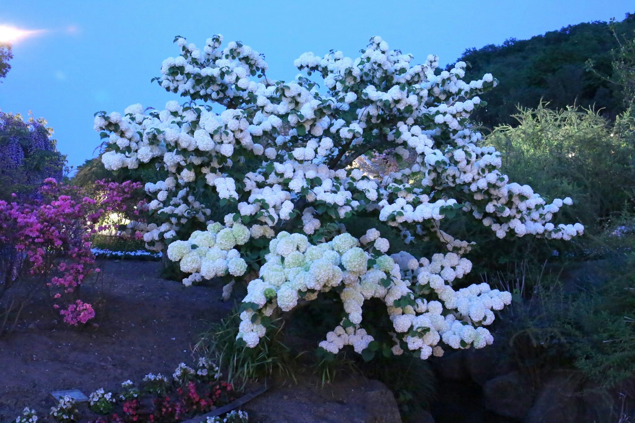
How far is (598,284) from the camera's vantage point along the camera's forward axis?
5.10 metres

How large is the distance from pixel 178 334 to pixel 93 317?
2.14 feet

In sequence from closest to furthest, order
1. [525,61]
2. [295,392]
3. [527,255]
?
1. [295,392]
2. [527,255]
3. [525,61]

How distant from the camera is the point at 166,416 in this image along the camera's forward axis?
3611mm

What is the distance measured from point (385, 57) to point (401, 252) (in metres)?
1.55

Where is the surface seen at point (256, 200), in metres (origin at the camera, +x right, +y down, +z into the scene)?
(-0.39, -0.07, 3.83)

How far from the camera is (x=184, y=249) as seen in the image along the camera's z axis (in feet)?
12.1

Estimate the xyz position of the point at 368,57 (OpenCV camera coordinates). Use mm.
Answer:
(397, -1208, 4684)

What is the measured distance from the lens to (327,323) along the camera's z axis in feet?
15.8

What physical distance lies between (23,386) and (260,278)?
161 centimetres

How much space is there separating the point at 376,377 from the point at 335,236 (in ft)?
4.59

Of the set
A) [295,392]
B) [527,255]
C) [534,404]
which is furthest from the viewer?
[527,255]

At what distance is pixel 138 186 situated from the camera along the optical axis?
193 inches

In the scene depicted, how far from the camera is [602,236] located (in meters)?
5.28

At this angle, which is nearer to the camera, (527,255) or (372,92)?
(372,92)

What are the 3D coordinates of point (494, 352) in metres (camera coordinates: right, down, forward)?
(1.52, 1.21, 5.13)

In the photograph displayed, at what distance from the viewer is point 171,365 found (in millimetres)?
4266

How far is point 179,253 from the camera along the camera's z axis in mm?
3693

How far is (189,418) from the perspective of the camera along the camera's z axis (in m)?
3.69

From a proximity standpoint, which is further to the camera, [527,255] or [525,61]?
[525,61]

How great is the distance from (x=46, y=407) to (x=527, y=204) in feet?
11.8

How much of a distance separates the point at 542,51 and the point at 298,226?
20.9m
